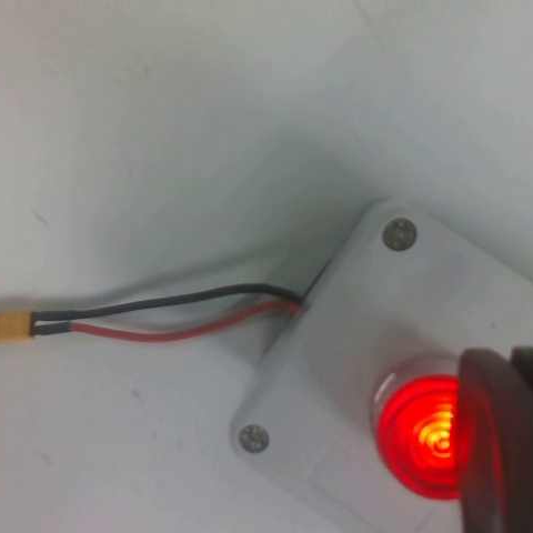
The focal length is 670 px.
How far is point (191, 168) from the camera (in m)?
0.225
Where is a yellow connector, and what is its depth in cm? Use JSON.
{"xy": [11, 327], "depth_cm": 23.3}
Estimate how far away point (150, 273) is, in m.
0.231
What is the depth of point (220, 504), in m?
0.238
